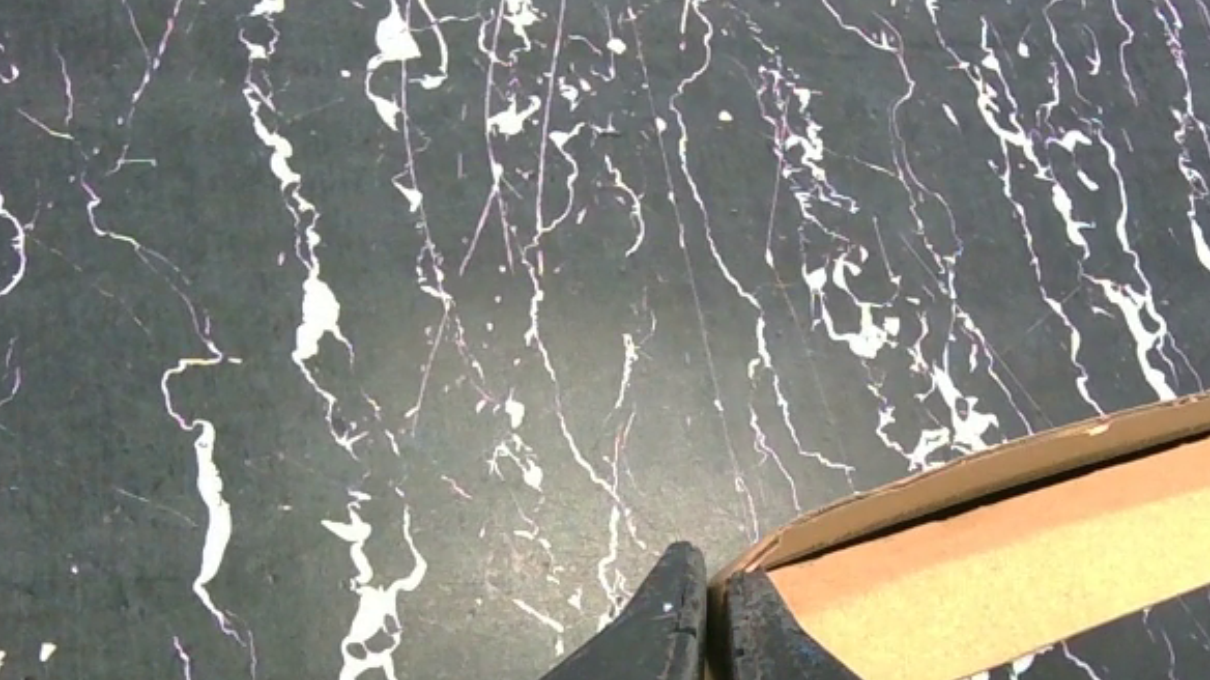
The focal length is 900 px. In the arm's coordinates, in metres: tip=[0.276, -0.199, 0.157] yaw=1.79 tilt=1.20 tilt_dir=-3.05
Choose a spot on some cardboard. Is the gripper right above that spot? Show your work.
Cardboard: pixel (956, 569)
Spot straight below the gripper: (580, 657)
Error right in the image ≈ 0.049 m
Error up in the image ≈ 0.005 m
Image right, in the arm's axes = (cos(yaw), sin(yaw)) = (cos(1.79), sin(1.79)) = (-0.217, 0.976)
Image up, in the arm's axes = (-sin(yaw), cos(yaw)) = (-0.976, -0.217)
Move = error right · image right + error up · image up = 0.049 · (-0.217, 0.976) + 0.005 · (-0.976, -0.217) = (-0.016, 0.047) m
New position = tip + move = (0.276, -0.199) + (-0.016, 0.047) = (0.260, -0.152) m
Length of the move = √((-0.016)² + 0.047²) = 0.050 m
Lined up (within 0.02 m)? 0.050 ≥ 0.02, so no
